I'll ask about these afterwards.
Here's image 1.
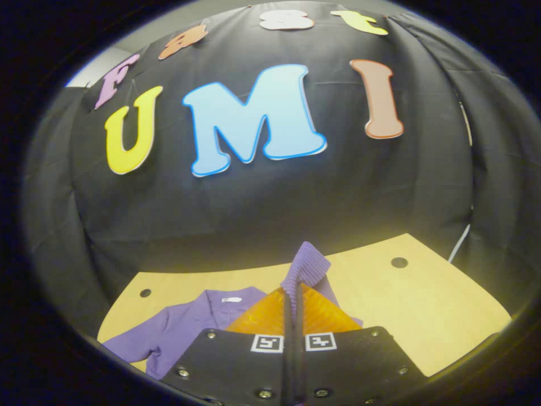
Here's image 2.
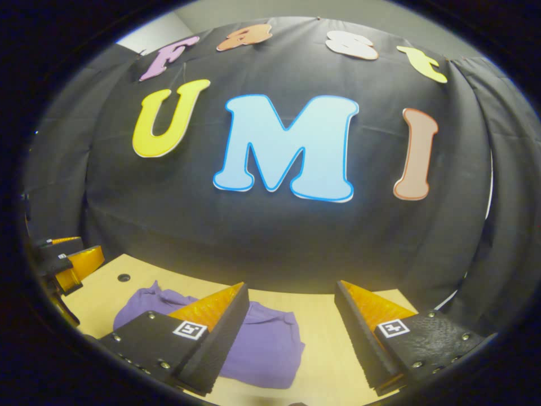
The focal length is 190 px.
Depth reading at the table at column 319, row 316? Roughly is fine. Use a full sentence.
The estimated depth of the table at column 319, row 316 from the camera is 389 millimetres.
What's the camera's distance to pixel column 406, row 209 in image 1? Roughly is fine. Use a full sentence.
Along the camera's viewing axis, pixel column 406, row 209 in image 1 is 484 millimetres out.
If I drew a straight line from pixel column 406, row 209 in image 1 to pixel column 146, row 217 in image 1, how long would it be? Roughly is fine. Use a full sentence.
The 3D distance between pixel column 406, row 209 in image 1 and pixel column 146, row 217 in image 1 comes to 866 millimetres.
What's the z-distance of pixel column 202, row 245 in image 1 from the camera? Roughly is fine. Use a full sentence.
Judging by eye, pixel column 202, row 245 in image 1 is 521 millimetres from the camera.
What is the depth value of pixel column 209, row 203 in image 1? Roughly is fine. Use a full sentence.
The camera depth at pixel column 209, row 203 in image 1 is 479 millimetres.
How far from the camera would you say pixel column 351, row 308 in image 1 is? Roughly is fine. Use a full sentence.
Pixel column 351, row 308 in image 1 sits 304 millimetres from the camera.
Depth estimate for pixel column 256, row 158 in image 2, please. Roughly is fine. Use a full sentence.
Relative to the camera, pixel column 256, row 158 in image 2 sits at a depth of 425 millimetres.
